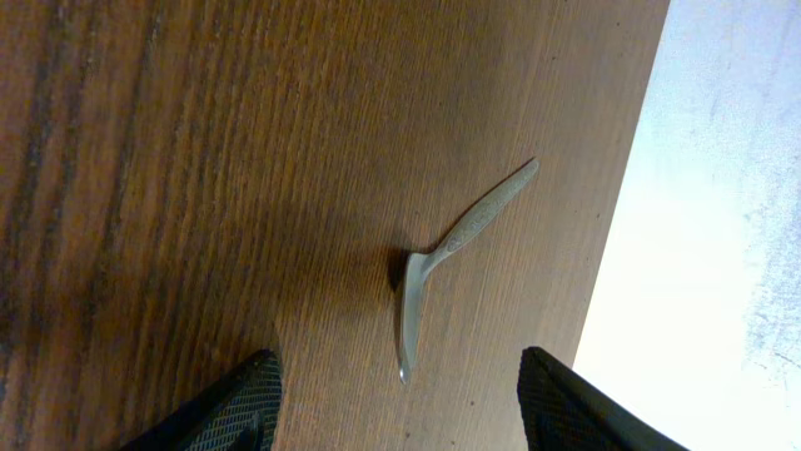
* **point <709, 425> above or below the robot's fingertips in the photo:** below
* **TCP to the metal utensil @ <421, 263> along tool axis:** 46 millimeters
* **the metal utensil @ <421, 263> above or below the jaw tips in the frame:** above
